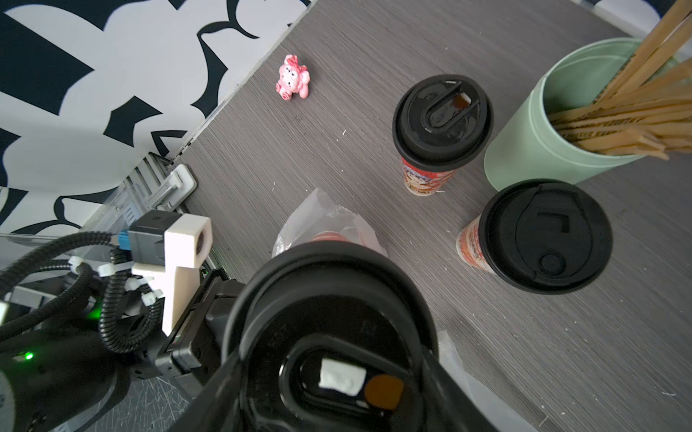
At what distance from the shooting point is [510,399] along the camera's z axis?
0.324 meters

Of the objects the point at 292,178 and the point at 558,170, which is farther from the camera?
the point at 292,178

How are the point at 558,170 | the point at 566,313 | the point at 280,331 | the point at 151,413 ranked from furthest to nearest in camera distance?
the point at 151,413, the point at 566,313, the point at 558,170, the point at 280,331

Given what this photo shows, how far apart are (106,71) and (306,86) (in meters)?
0.340

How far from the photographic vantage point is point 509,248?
0.192 meters

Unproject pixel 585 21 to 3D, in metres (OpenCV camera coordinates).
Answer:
(0.377, -0.273, 0.361)

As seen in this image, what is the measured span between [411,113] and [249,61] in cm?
50.3

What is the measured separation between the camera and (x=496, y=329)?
339 mm

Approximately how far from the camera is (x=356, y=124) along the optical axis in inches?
17.19

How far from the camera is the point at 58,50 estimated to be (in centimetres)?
36.2

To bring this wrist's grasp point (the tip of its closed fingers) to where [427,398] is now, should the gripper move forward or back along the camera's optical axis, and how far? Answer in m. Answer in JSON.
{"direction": "back", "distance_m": 0.018}

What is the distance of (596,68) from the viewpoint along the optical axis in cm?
23.3

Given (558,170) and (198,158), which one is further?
(198,158)

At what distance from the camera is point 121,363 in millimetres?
203

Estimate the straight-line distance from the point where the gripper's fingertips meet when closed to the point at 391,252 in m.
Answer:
0.310

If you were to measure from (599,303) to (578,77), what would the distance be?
0.264m

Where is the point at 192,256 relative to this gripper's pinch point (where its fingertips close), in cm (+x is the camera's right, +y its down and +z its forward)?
(-10.4, -2.4, 8.3)

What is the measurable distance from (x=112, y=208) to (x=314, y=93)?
21.16 inches

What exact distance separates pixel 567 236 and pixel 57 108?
702 mm

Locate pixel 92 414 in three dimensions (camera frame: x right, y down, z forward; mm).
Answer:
(-180, 137, 181)

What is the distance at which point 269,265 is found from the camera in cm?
9.1

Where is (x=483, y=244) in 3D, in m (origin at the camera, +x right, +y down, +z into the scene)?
(0.130, 0.022, 0.209)

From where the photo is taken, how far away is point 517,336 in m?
0.331

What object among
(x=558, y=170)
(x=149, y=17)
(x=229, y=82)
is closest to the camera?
(x=558, y=170)

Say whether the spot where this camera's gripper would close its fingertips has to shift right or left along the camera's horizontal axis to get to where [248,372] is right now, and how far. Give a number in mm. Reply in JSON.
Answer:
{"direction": "left", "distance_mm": 30}

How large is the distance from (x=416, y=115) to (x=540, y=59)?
0.311 metres
